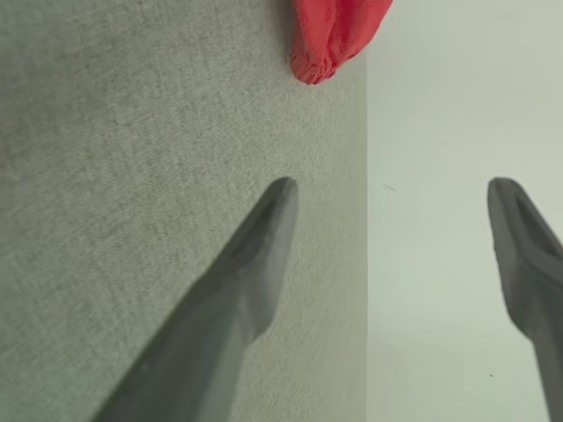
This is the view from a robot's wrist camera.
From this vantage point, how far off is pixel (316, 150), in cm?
Looks like 25.2 cm.
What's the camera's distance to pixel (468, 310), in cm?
I'd estimate 75.8 cm.
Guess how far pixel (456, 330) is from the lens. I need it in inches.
31.2 in from the camera.
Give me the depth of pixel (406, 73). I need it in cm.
Approximately 56.2 cm.
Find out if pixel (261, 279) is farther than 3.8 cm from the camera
yes
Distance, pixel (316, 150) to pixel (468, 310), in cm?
That's roughly 60.8 cm.
